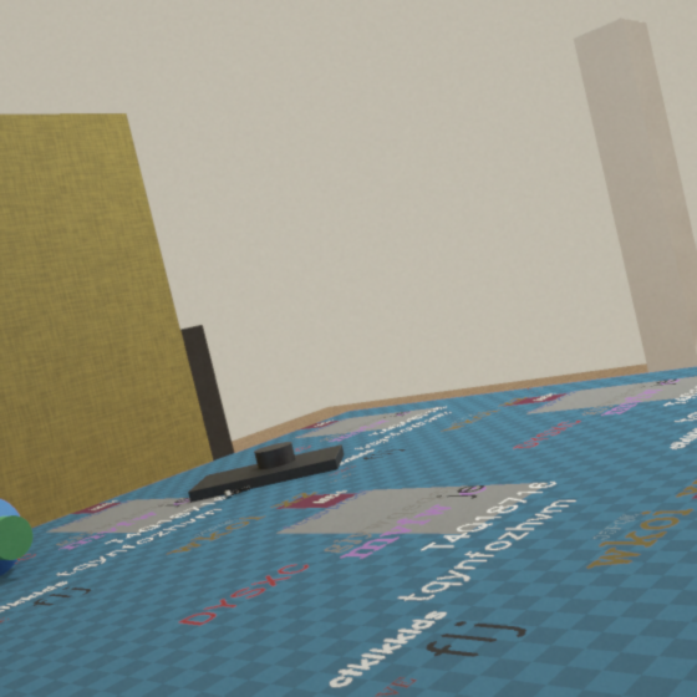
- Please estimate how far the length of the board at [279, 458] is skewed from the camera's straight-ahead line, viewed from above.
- Around 85 degrees
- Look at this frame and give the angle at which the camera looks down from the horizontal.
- Around 3 degrees
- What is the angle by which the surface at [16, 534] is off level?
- Around 90 degrees
